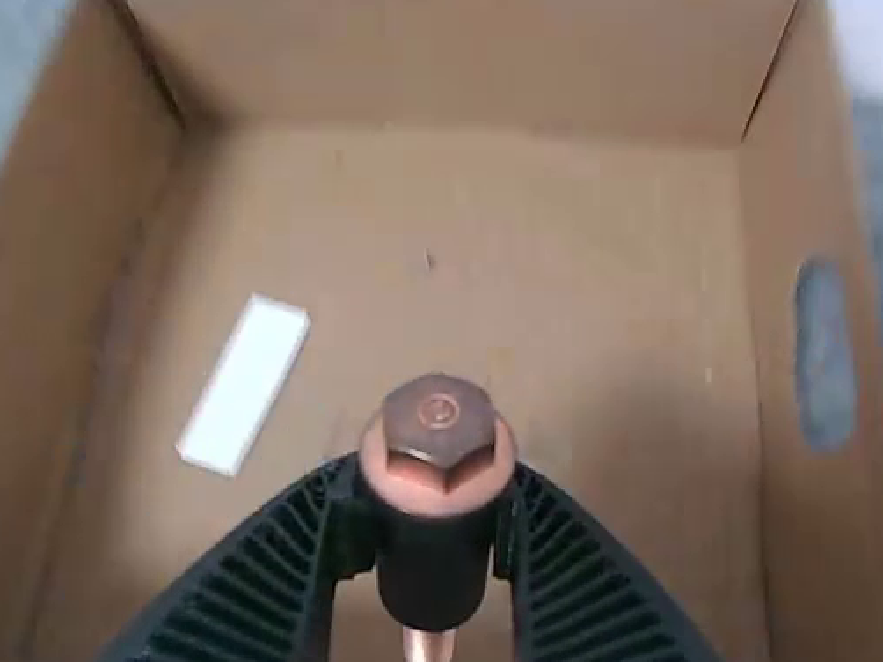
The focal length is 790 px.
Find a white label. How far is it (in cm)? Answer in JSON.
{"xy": [243, 381], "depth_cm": 22.4}
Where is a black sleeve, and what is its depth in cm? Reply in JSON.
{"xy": [428, 574], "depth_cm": 11.9}
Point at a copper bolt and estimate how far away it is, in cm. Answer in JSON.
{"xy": [437, 432], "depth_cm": 10.9}
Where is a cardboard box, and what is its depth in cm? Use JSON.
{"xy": [785, 189], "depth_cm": 21.6}
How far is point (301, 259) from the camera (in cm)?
24.4
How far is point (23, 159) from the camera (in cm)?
19.0
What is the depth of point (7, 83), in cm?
28.2
